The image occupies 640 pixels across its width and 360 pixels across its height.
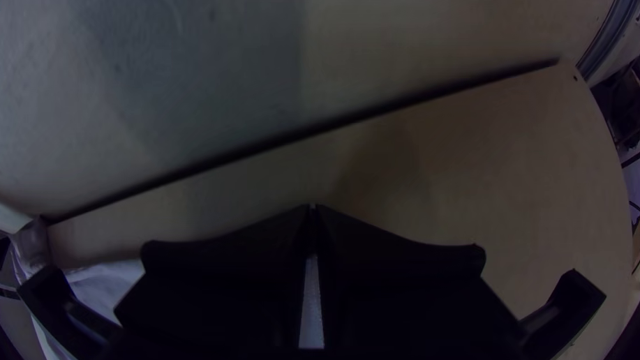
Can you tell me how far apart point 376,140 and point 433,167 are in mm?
37

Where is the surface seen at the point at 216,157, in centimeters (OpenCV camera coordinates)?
(-7.4, -1.5, 15.9)

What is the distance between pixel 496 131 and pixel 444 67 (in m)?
0.05

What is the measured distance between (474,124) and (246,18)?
139mm

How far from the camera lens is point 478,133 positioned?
0.12 metres

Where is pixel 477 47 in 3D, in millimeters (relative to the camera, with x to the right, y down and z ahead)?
(101, -79, 110)

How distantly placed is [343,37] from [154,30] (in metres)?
0.08

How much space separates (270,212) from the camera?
0.13 metres

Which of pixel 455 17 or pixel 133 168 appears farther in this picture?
pixel 133 168

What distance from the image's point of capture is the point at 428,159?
0.414ft

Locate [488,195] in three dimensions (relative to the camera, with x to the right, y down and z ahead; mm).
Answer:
(97, 13, 115)

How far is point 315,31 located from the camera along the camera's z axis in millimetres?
86

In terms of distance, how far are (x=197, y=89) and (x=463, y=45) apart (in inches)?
5.91

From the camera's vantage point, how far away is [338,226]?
0.08 meters

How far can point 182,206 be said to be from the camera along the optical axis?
143mm

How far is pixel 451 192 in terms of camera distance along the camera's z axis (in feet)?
0.39

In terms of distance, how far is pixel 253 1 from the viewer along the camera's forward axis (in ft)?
0.21

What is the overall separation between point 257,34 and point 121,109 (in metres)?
0.09

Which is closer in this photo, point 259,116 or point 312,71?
point 312,71

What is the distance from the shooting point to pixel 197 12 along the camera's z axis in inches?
2.43

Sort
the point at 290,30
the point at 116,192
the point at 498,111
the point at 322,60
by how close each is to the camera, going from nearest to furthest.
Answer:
the point at 290,30 → the point at 322,60 → the point at 498,111 → the point at 116,192

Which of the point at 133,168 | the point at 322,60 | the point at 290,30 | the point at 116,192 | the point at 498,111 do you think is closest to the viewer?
the point at 290,30
